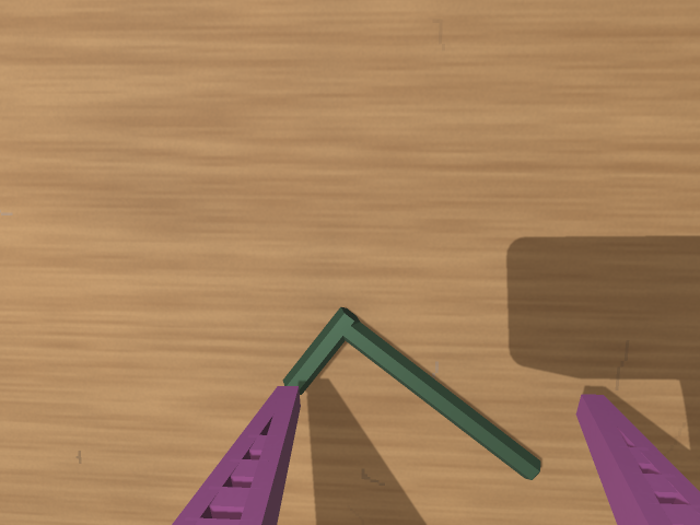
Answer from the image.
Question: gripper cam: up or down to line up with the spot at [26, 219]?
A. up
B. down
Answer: A. up

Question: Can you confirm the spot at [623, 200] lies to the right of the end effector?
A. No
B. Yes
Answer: B. Yes

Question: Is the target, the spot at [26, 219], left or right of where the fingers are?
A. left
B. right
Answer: A. left

